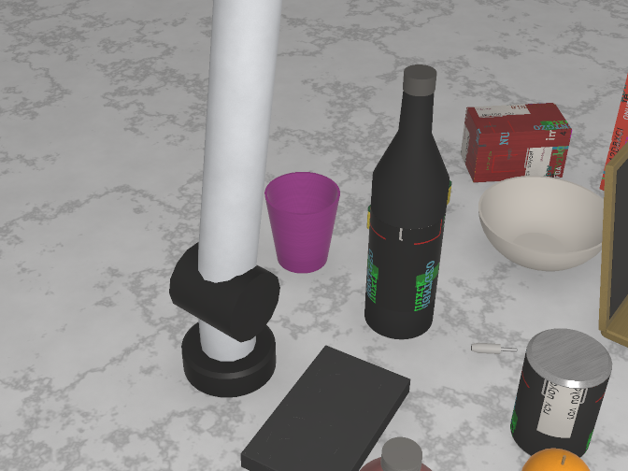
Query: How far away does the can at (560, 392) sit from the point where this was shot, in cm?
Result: Approximately 78.2 centimetres
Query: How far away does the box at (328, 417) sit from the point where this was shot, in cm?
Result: Approximately 85.6 centimetres
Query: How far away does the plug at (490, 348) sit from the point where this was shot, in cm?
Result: Approximately 94.9 centimetres
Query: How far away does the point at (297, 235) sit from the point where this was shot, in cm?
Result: Approximately 101.2 centimetres
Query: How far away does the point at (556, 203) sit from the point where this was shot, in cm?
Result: Approximately 112.5 centimetres
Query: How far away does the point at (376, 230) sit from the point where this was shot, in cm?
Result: Approximately 90.4 centimetres
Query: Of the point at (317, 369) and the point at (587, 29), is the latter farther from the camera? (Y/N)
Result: Y
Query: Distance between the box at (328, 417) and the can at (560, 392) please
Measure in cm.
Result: Approximately 21.6 centimetres
